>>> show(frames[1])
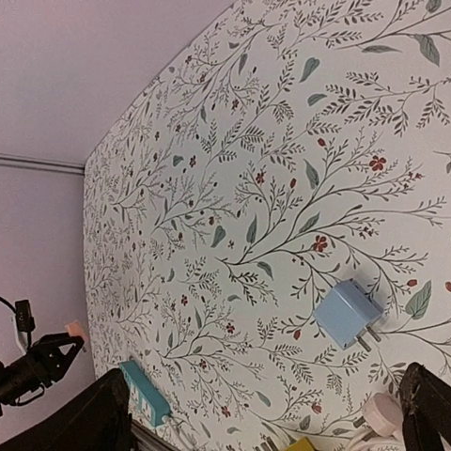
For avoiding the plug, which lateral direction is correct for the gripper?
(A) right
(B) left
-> B
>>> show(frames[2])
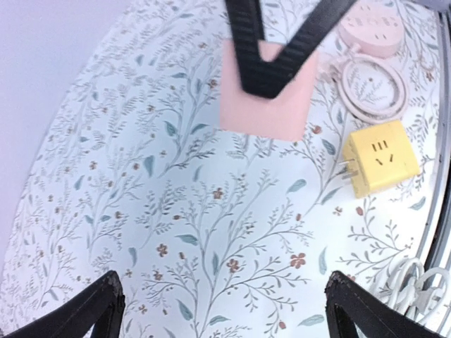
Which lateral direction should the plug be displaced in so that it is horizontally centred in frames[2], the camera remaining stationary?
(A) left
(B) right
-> A
